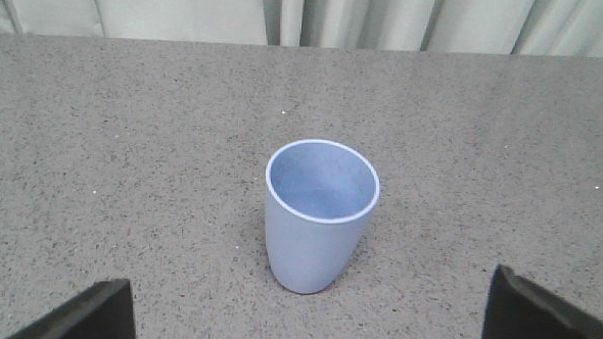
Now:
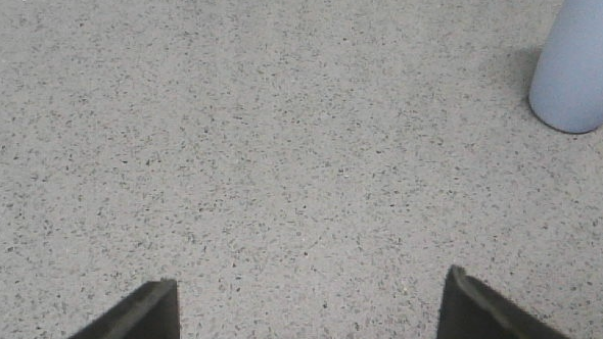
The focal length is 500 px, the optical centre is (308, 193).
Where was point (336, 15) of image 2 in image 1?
hidden
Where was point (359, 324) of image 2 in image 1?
out of view
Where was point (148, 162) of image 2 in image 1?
[201, 298]
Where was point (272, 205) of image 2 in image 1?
out of view
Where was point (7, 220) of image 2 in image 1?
out of view
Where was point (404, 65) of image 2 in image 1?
[422, 230]
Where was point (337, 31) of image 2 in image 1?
hidden
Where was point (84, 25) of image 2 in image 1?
[161, 165]
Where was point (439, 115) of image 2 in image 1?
[449, 281]
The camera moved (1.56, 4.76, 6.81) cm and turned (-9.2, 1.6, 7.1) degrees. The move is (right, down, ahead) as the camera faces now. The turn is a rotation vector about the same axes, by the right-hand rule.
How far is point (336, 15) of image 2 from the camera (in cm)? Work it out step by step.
In image 1: hidden, so can't triangulate
Depth by eye ≈ 42.6 cm
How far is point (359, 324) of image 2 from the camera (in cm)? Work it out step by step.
In image 1: out of view, so can't triangulate
Depth by eye ≈ 26.9 cm
